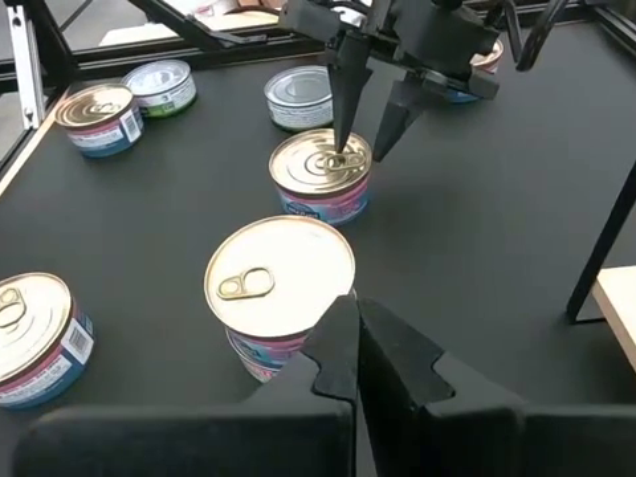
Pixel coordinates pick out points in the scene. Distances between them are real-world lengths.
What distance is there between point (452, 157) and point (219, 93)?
305 millimetres

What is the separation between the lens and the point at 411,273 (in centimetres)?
32.5

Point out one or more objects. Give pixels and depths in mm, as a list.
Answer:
- black frame post (632, 199): 210 mm

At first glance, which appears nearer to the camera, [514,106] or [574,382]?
[574,382]

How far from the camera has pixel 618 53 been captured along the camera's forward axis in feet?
1.659

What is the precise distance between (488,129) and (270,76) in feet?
0.929

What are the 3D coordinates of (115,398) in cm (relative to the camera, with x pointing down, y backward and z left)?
(10.5, -28.1, 13.4)

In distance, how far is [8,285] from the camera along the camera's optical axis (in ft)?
0.996

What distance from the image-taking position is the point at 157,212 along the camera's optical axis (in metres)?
0.401

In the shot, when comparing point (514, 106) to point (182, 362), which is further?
point (514, 106)

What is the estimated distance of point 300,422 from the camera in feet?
0.116

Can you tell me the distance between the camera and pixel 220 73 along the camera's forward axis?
1.902 ft

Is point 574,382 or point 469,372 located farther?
point 574,382

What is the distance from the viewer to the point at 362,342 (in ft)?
0.285

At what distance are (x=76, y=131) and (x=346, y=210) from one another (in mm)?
306

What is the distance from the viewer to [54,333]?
26.9cm

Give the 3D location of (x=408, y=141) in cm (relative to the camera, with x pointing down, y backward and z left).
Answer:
(-9.8, -43.5, -9.2)

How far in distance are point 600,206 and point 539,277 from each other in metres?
0.097
